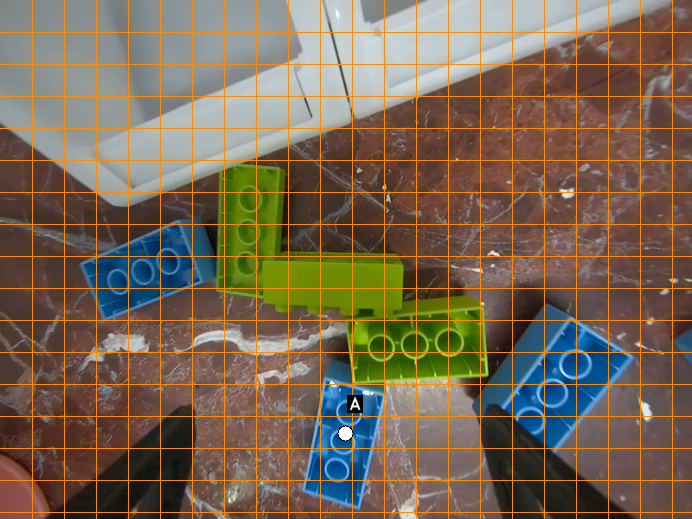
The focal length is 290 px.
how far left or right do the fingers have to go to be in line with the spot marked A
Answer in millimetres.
6 millimetres to the right

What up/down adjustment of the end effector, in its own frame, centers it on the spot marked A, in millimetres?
59 millimetres down

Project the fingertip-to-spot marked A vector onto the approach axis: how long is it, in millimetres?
37 millimetres

